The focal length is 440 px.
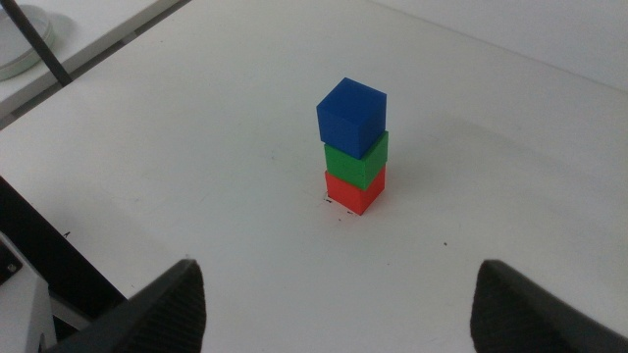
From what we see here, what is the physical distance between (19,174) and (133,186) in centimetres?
17.6

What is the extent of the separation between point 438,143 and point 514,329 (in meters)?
0.49

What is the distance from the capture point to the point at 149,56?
2.413 ft

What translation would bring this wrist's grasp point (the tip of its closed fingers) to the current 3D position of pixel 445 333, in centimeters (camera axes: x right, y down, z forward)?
(12.2, 12.3, 31.8)

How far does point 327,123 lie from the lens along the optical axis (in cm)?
43.0

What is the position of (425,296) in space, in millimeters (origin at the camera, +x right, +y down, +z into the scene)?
(115, 125, 460)

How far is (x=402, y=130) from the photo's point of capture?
1.937 ft

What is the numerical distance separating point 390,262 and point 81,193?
16.00 inches

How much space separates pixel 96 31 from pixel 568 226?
786mm

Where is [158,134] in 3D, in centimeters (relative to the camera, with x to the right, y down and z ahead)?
(-22.1, -5.8, 63.1)

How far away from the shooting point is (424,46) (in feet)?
2.23

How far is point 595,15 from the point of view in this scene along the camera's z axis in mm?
551

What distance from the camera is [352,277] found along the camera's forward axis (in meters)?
0.48

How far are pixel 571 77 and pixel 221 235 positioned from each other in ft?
1.69

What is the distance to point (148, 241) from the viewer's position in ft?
1.75

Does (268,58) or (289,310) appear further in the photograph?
(268,58)

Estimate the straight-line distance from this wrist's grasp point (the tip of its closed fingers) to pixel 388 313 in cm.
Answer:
35.9

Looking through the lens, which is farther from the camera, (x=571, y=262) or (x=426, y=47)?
(x=426, y=47)

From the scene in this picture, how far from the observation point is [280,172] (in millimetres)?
571

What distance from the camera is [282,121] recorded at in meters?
0.62

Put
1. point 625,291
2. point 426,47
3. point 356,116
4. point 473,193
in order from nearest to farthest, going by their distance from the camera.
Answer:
point 356,116
point 625,291
point 473,193
point 426,47

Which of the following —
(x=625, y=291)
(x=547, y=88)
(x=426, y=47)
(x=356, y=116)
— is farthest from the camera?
(x=426, y=47)

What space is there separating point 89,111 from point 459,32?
0.58m

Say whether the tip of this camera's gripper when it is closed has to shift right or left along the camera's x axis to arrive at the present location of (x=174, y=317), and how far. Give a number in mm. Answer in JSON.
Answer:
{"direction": "left", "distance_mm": 37}

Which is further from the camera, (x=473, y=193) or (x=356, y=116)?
(x=473, y=193)

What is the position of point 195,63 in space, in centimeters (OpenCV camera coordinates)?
(-19.0, -18.0, 71.3)

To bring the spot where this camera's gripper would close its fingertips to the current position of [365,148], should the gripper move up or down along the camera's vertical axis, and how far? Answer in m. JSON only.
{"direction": "up", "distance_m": 0.059}
